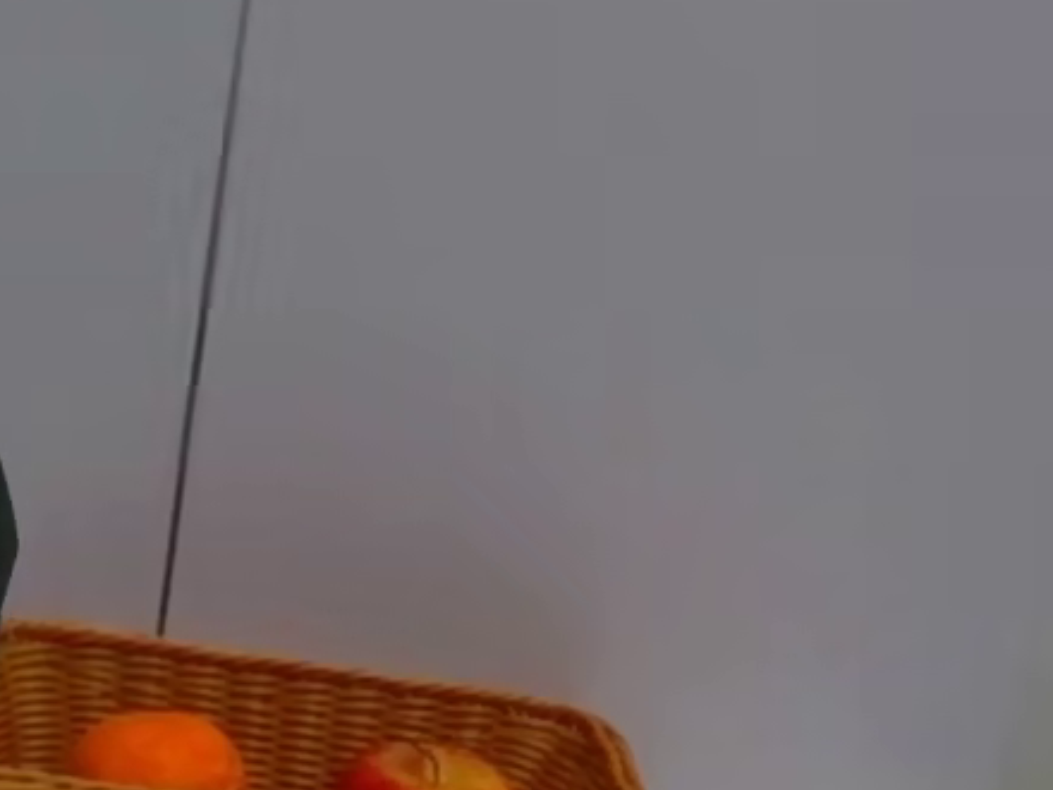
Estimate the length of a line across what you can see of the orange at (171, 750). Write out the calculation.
Actual size ~ 6.1 cm
Edge pixels: (82, 737), (241, 761)
Size in pixels = sqrt((241 - 82)**2 + (761 - 737)**2) = 161 px
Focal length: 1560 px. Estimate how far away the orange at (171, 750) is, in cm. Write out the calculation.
Depth = focal length * actual size / size in pixels = 1560 * 6.1 / 161 = 59.1 cm
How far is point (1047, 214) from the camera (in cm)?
67.7
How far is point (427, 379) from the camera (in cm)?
68.7
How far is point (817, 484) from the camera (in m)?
0.706
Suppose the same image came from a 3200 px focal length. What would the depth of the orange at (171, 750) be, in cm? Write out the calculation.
Depth = focal length * actual size / size in pixels = 3200 * 6.1 / 161 = 121.2 cm
